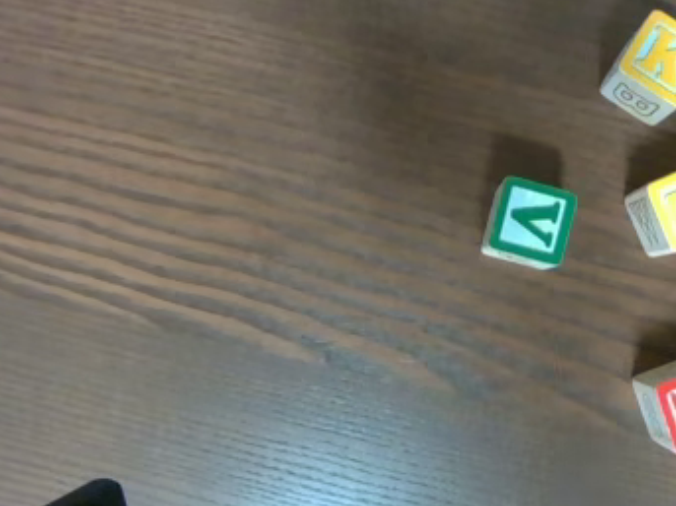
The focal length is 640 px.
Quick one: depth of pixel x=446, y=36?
Roughly 29.2 centimeters.
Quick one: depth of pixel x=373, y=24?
Roughly 29.7 centimeters.
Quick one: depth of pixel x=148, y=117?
Roughly 30.6 centimeters.
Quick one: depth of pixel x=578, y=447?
Roughly 26.8 centimeters.
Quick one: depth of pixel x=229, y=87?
Roughly 30.2 centimeters.
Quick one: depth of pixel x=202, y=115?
Roughly 30.3 centimeters.
